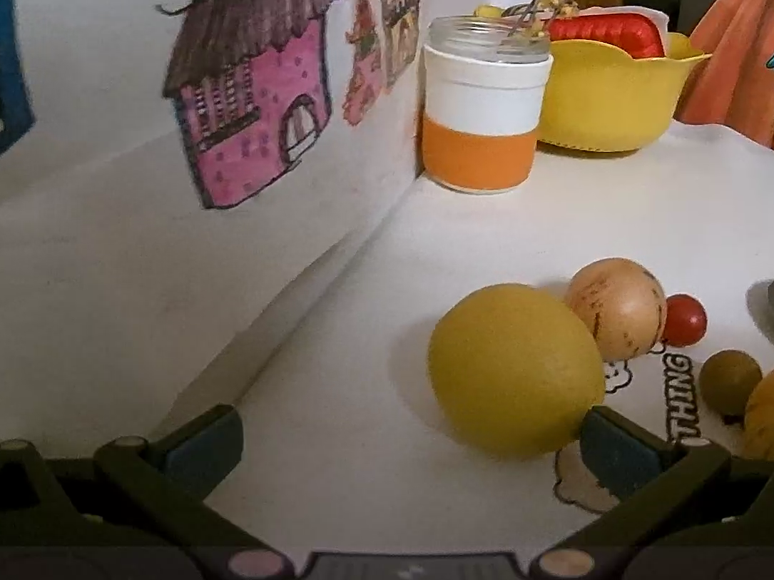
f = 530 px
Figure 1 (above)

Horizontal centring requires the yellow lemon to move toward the left.
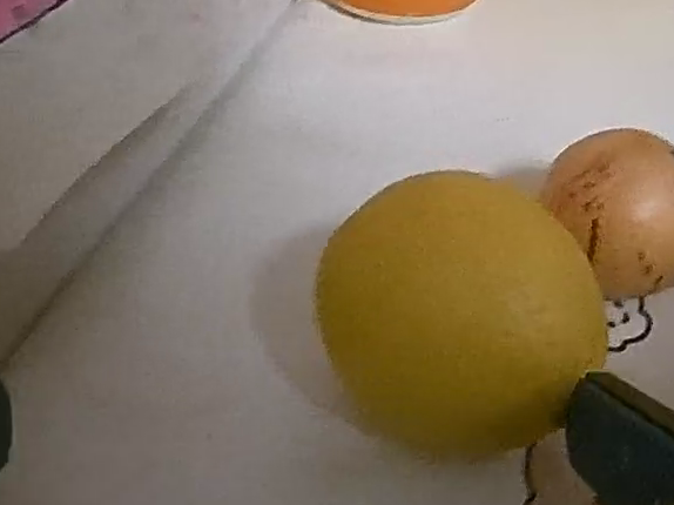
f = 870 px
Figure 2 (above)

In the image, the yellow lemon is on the right.
